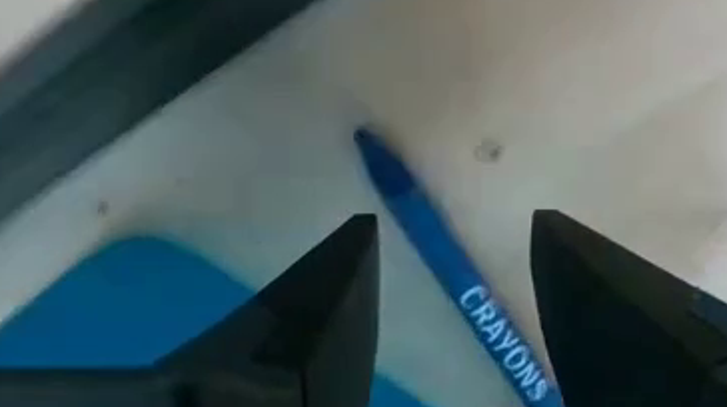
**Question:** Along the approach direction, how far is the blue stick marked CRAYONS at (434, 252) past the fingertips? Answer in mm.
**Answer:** 9 mm

